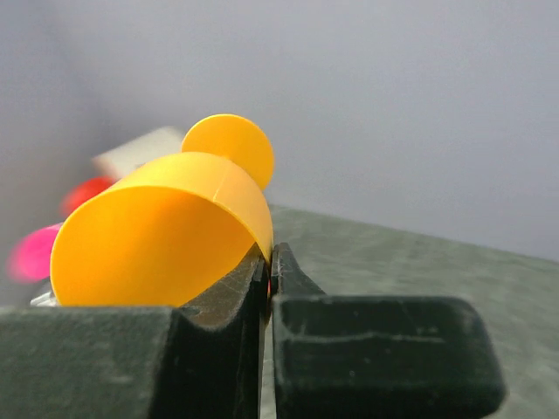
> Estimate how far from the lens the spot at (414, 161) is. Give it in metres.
0.683 m
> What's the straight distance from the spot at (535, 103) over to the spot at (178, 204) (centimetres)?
58.2 cm
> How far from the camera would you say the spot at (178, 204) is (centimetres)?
18.0 cm
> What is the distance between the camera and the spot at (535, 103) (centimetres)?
52.4 cm
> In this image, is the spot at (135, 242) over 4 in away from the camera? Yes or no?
yes
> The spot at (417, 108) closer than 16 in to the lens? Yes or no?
no
